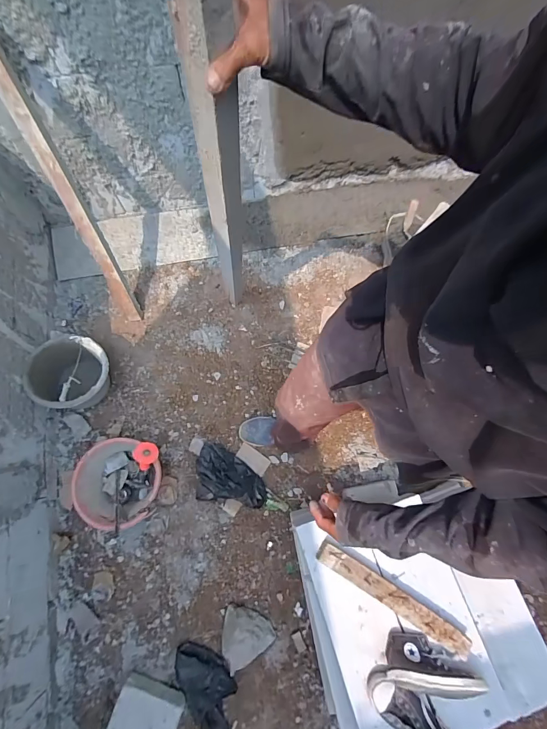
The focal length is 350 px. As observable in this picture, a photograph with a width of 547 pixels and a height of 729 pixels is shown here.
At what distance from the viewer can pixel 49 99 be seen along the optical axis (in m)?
1.084

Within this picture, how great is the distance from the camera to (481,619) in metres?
1.026

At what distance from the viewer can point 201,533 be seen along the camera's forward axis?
128.6 centimetres

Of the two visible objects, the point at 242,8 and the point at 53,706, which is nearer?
the point at 242,8

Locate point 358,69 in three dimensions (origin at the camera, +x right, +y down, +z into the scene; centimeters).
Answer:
(10.2, -35.5, 41.9)

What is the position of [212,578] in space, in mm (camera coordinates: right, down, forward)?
(-218, 758, 1237)

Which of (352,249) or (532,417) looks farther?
(352,249)

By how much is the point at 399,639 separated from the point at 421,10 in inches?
70.18

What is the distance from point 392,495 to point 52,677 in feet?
4.329

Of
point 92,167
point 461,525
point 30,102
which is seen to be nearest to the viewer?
point 461,525

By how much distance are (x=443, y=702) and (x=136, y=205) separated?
2011mm

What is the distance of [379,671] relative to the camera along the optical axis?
0.913 metres

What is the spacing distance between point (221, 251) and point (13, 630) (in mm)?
1434

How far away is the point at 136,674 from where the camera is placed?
1.143 meters

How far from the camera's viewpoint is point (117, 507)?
123.2 centimetres

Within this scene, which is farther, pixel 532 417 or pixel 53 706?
pixel 53 706

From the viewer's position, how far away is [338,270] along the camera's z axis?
1.598 meters

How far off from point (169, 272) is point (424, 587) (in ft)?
4.894

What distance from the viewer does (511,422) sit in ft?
0.854

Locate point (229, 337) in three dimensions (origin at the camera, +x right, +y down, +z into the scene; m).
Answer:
(-0.185, -0.113, 1.480)

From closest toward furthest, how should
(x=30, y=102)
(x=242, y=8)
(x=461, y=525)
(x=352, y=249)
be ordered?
(x=242, y=8) < (x=461, y=525) < (x=30, y=102) < (x=352, y=249)

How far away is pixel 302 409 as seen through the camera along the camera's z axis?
2.709ft

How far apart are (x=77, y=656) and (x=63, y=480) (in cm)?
59.2
